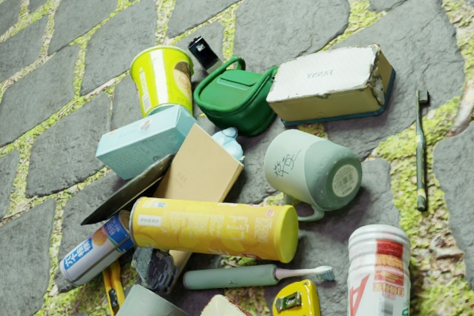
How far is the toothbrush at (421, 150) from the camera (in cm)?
88.9
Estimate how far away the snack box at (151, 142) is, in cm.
119.1
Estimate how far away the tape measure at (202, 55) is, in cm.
125.3
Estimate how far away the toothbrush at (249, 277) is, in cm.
92.6
